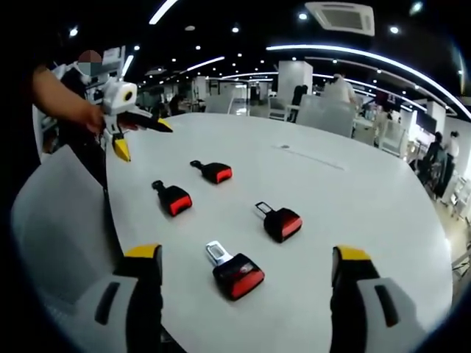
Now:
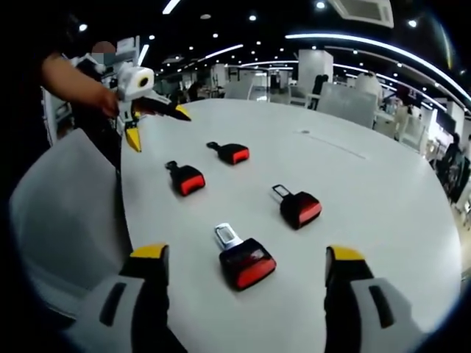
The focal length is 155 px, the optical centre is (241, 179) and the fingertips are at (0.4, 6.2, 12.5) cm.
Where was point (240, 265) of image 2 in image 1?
[232, 278]
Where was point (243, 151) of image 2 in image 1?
[226, 171]
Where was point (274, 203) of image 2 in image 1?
[257, 219]
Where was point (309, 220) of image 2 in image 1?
[291, 233]
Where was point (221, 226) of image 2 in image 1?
[212, 244]
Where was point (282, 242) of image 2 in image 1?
[268, 255]
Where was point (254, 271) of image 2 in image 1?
[245, 283]
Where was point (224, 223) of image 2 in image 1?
[214, 241]
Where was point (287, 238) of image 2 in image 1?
[272, 251]
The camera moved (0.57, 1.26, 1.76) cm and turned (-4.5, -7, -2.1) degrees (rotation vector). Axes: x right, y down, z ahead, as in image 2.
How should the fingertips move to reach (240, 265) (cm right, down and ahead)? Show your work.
Same point in image 1: (232, 278)
Lens distortion: too large to triangulate
Depth ~ 13.3 cm
Right of the camera ~ -0.1 cm
Down from the camera ~ 8.3 cm
From the fingertips = (right, down, depth) - fingertips = (-0.1, 8.3, 13.3) - (0.4, 6.2, 12.5) = (-0.5, 2.1, 0.8) cm
Between the fingers? no
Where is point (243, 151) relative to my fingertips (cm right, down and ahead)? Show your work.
Same point in image 1: (226, 171)
Lens distortion: small
Corrected for the turn = (226, 171) rotated by (4.5, 7, 2.1) degrees = (245, 159)
Disparity in y = 159 - 151 = 8 px, too small to triangulate
Depth ~ 34.2 cm
Right of the camera ~ 0.6 cm
Down from the camera ~ -6.2 cm
From the fingertips = (right, down, depth) - fingertips = (0.6, -6.2, 34.2) - (0.4, 6.2, 12.5) = (0.2, -12.4, 21.7) cm
Between the fingers? no
